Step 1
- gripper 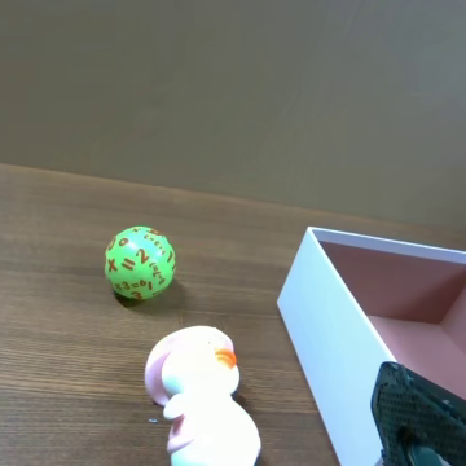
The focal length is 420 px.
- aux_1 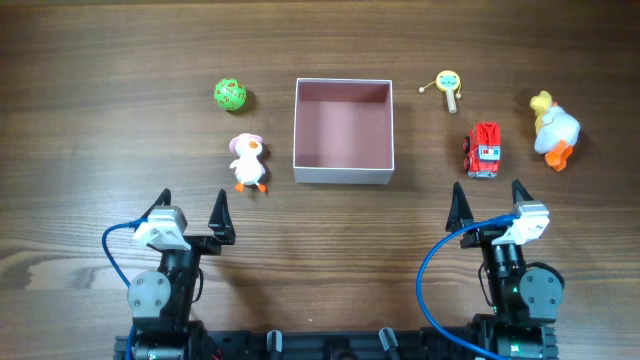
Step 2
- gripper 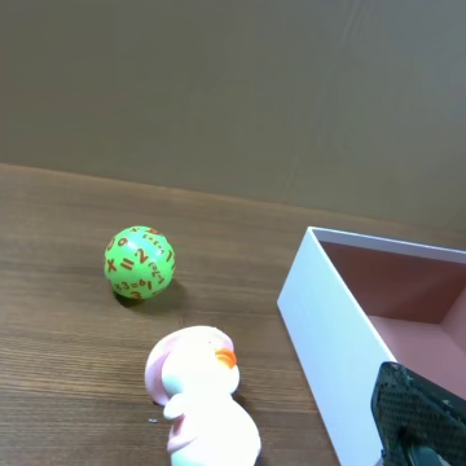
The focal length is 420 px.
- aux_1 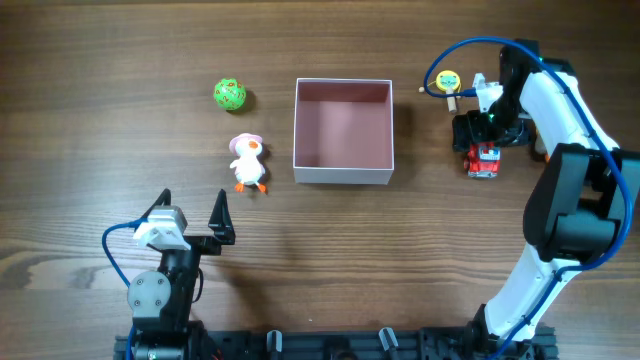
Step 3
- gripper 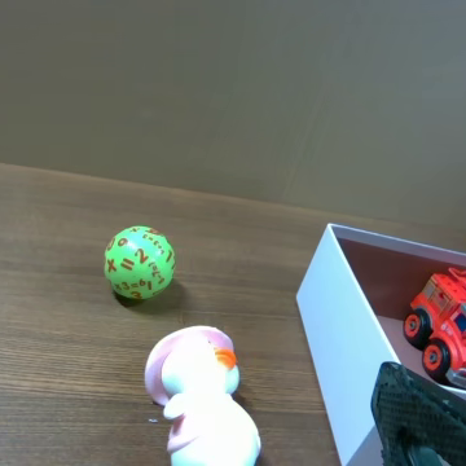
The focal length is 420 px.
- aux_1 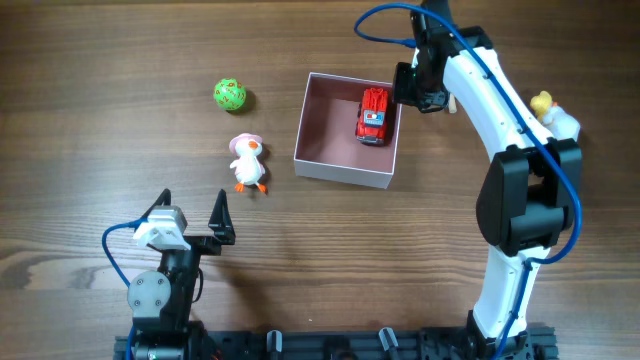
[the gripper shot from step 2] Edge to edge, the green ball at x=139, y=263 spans 6.1 cm.
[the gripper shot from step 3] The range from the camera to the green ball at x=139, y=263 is 35.3 cm.
